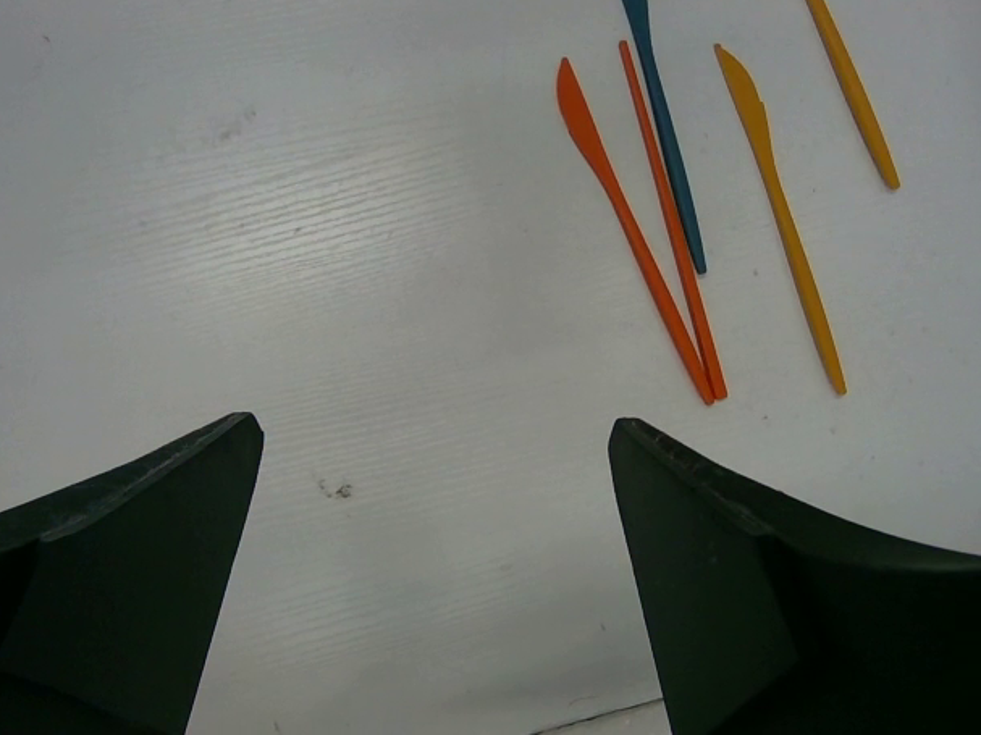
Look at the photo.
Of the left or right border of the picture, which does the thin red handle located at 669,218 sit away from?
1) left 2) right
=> 1) left
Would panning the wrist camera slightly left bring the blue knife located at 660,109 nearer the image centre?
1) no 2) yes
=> 1) no
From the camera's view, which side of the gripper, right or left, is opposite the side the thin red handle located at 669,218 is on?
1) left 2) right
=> 1) left
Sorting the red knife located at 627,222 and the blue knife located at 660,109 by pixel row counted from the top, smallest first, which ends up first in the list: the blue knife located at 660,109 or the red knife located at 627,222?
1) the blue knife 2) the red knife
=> 1) the blue knife
